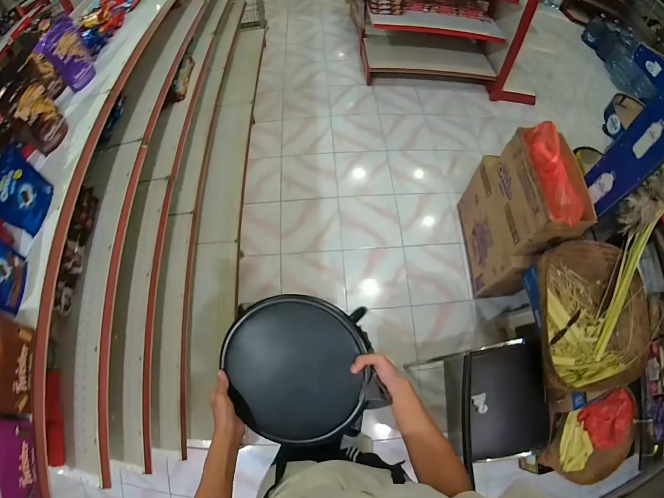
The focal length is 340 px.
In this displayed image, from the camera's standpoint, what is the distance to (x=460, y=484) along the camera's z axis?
15.29 inches

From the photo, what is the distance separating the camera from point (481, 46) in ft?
6.451

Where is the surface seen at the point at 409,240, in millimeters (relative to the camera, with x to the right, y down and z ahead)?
(365, -40, 1573)

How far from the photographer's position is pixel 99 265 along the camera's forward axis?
0.673 meters

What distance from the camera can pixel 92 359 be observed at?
0.583 metres

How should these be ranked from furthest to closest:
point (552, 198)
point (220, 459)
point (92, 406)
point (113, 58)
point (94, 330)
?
point (552, 198)
point (113, 58)
point (94, 330)
point (92, 406)
point (220, 459)

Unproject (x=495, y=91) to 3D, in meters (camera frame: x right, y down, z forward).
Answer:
(1.112, -1.079, 1.950)

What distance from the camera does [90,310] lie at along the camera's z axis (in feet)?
2.060

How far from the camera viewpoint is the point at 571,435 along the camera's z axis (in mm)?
934

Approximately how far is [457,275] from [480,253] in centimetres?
15.4

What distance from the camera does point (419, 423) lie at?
1.638ft

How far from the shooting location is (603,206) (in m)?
0.865

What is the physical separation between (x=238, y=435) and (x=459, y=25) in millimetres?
2392

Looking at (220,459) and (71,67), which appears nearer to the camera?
(220,459)

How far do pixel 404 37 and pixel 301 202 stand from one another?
130.9cm

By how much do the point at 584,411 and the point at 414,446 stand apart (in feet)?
3.404

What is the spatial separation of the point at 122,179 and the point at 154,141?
350mm

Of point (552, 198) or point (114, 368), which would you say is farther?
point (552, 198)

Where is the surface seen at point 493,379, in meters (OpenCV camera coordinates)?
(0.531, 0.423, 0.967)

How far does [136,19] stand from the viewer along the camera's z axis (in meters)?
0.766

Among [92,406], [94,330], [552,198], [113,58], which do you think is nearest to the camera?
[92,406]

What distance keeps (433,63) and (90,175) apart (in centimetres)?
209.5

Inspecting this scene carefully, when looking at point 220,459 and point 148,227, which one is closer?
point 220,459
